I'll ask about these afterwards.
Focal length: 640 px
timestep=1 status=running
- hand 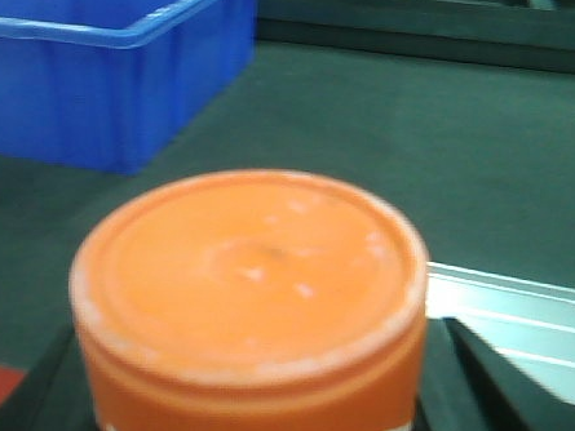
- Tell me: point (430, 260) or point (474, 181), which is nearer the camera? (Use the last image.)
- Point (430, 260) is closer.
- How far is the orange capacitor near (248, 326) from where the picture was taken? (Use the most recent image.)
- I'd estimate 7.4 centimeters.
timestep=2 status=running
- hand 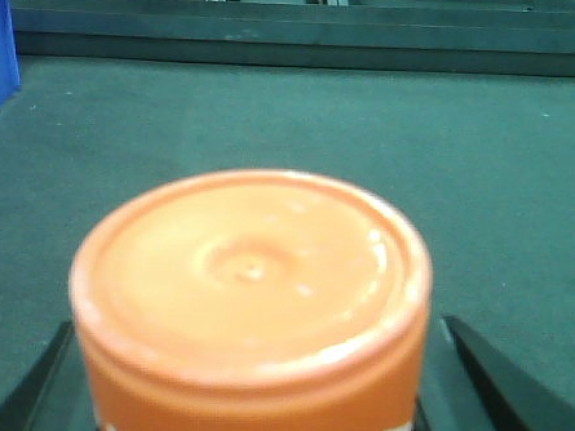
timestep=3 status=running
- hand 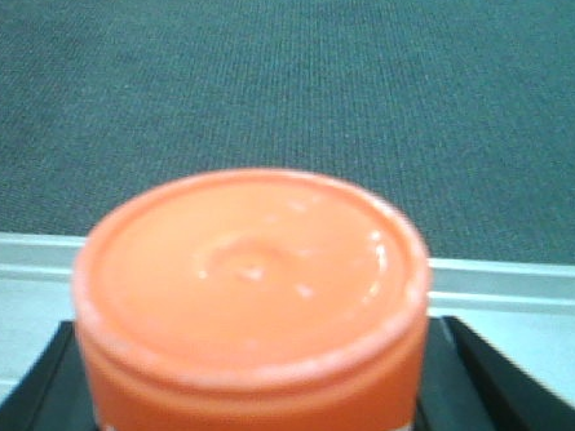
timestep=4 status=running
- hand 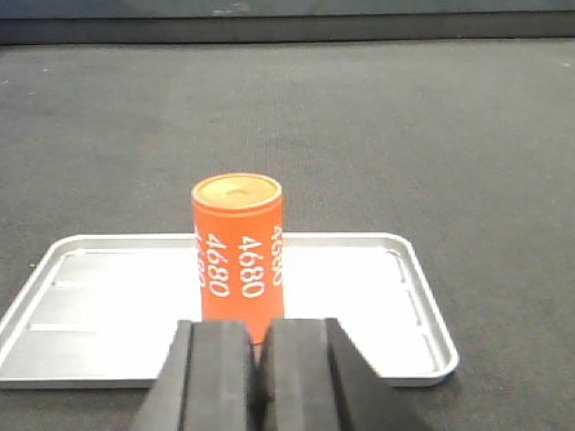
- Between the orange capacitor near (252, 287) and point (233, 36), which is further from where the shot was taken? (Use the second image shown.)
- The more distant is point (233, 36).
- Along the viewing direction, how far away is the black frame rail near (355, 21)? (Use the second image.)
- About 108.5 centimeters from the camera.
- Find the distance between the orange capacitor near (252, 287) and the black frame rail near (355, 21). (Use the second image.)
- I get 106.6 centimeters.
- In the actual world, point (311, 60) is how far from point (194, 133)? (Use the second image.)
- Around 32.5 centimeters, point to point.
